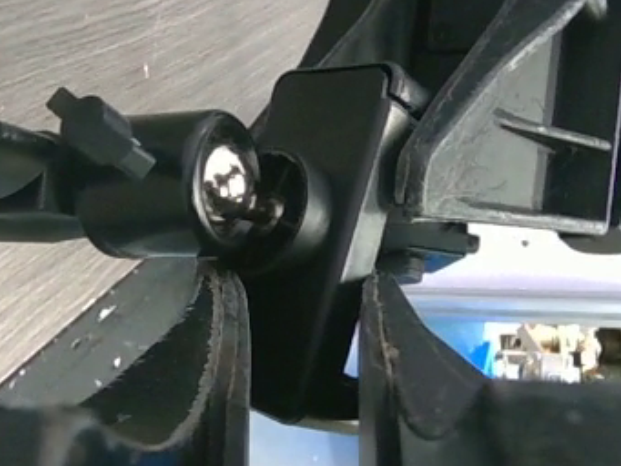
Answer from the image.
Input: Which is closer: the surface at [121, 364], the surface at [190, 159]?
[A] the surface at [121, 364]
[B] the surface at [190, 159]
Output: [B]
Input: Out of the surface at [217, 419] and the surface at [461, 131], which is closer in?
[A] the surface at [461, 131]
[B] the surface at [217, 419]
Output: [B]
Input: What's the range from the camera to the surface at [146, 170]?
[A] 8.2 centimeters
[B] 3.9 centimeters
[C] 5.6 centimeters
[D] 12.0 centimeters
Output: [D]
Input: In this image, which is closer: the surface at [223, 335] or the surface at [370, 233]?
[A] the surface at [223, 335]
[B] the surface at [370, 233]
Output: [A]
Input: Quick check: how far is the surface at [121, 364] from the surface at [190, 159]?
[A] 19.0 centimeters
[B] 28.8 centimeters
[C] 43.7 centimeters
[D] 12.5 centimeters
Output: [B]
Input: Kindly provide the distance between the surface at [223, 335] and the surface at [217, 419].
Output: 1.8 centimeters
Input: Between the surface at [370, 233] and the surface at [146, 170], how far is it?
[A] 4.5 centimeters
[B] 7.8 centimeters
[C] 2.6 centimeters
[D] 1.5 centimeters
Output: [A]
